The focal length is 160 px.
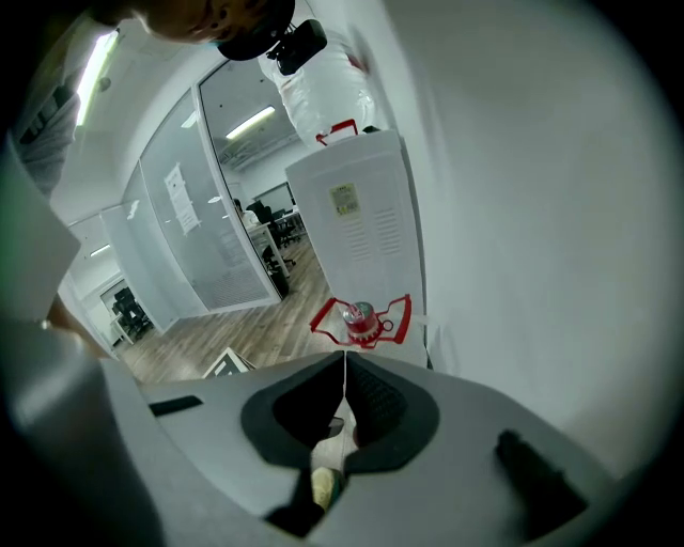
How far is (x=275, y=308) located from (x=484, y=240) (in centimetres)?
162.1

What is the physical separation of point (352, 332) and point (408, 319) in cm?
11.0

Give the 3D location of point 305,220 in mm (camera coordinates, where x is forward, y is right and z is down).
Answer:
(393, -101, -139)

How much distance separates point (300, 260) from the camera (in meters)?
2.624

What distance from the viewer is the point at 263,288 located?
4.930ft

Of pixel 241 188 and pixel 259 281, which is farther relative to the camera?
pixel 241 188

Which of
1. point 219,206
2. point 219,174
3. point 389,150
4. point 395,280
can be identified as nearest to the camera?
point 389,150

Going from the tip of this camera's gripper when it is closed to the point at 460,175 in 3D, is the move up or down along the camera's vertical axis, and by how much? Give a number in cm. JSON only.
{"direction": "up", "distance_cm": 16.9}

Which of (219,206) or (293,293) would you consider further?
(293,293)

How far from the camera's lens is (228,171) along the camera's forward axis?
3369 mm

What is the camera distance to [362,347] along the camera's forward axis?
0.289 m

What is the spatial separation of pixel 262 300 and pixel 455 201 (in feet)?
5.775

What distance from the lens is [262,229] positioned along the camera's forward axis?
1720 millimetres

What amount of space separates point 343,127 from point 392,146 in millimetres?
127

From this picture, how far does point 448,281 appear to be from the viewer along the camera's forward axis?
0.895ft

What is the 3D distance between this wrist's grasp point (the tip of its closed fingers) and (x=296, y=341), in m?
1.029

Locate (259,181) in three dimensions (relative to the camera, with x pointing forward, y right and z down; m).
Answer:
(3.610, -2.256, -2.480)

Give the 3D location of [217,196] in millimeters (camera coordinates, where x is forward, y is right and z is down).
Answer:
(1082, -1082, -674)

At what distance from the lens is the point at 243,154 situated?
3.208 meters

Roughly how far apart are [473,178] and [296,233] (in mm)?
4610

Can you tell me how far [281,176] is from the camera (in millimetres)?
3584

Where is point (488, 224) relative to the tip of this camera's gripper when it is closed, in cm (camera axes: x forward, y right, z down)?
(1.9, 15.0, -10.3)

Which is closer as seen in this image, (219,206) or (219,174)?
(219,174)

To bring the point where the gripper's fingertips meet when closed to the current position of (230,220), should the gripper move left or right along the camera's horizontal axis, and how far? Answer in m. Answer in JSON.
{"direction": "left", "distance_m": 0.978}

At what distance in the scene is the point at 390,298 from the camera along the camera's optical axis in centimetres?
47.4

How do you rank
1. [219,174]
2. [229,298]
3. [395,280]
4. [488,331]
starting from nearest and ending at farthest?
[488,331], [395,280], [219,174], [229,298]

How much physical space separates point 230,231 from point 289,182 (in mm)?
1258
